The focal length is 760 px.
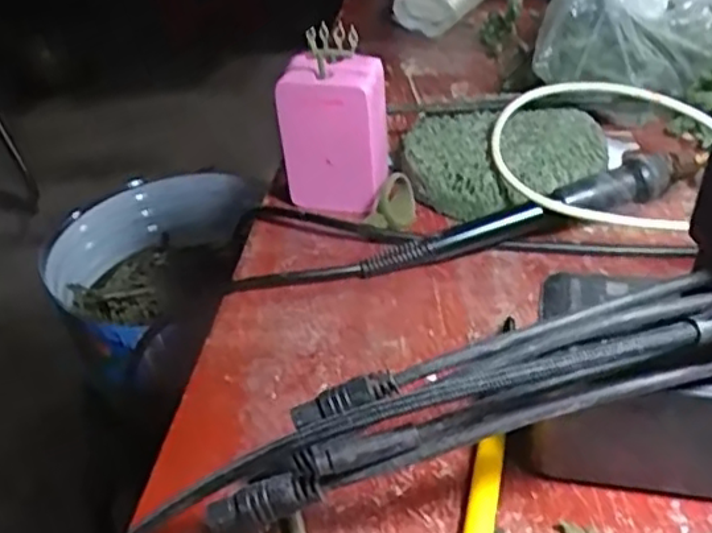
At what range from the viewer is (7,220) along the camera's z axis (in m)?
1.995

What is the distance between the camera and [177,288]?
0.663 m

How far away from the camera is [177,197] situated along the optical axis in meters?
0.692

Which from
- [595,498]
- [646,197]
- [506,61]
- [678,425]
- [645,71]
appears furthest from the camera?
[506,61]

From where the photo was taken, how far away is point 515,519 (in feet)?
0.797

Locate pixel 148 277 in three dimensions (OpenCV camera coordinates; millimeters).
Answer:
(-178, 10, 657)

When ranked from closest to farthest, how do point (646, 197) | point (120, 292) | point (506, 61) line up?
point (646, 197), point (506, 61), point (120, 292)

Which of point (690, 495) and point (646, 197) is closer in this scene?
point (690, 495)

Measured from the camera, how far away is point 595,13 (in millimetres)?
399

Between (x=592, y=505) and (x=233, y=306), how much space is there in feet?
0.566

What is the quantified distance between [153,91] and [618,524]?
2245 millimetres

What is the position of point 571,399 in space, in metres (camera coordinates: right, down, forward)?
(0.060, 0.037, 0.209)

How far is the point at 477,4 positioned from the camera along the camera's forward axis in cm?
61.8

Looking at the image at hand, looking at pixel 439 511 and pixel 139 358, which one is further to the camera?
pixel 139 358

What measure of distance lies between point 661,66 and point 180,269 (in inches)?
16.78

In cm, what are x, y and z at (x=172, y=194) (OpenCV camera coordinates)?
(-16.6, -6.5, 68.9)

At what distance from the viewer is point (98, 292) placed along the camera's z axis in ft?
2.138

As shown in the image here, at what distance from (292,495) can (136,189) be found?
51.3cm

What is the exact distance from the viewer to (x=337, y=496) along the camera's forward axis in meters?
0.254

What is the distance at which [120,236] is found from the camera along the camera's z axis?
68.5 cm

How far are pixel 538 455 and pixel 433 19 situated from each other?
44.4cm

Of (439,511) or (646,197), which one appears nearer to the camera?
(439,511)

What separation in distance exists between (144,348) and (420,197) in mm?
266
